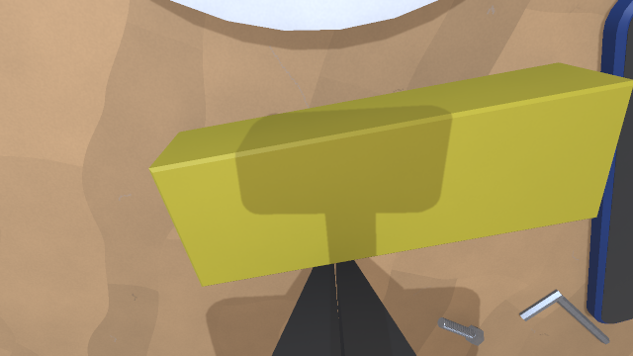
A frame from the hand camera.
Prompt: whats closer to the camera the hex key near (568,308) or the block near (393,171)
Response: the block

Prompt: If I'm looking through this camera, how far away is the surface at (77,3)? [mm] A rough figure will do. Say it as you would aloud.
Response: ninety-five millimetres

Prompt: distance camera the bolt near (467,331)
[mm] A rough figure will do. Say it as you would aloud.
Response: one hundred sixty-five millimetres

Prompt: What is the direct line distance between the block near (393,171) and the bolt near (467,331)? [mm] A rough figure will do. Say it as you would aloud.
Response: one hundred eighteen millimetres

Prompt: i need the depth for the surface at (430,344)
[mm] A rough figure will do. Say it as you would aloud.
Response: one hundred seventy-seven millimetres

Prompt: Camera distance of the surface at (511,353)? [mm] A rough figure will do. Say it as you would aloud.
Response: one hundred eighty-five millimetres

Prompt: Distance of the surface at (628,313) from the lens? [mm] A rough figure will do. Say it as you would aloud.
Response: one hundred sixty-three millimetres

